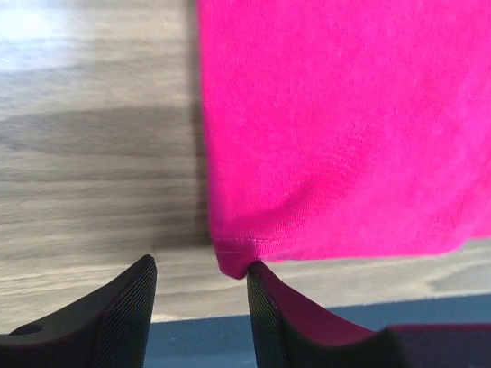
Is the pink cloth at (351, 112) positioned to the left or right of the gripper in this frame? right
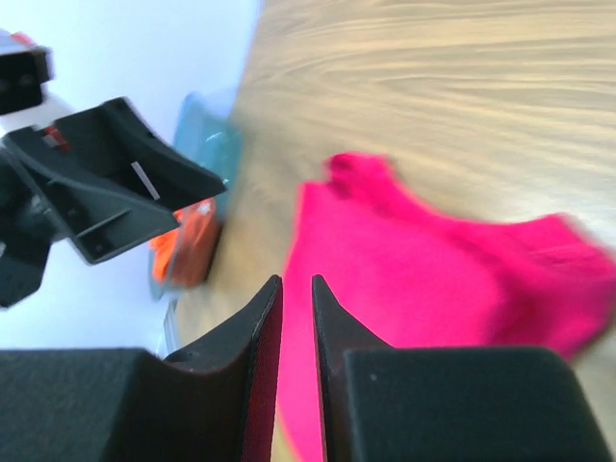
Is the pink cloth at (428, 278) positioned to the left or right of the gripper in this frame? right
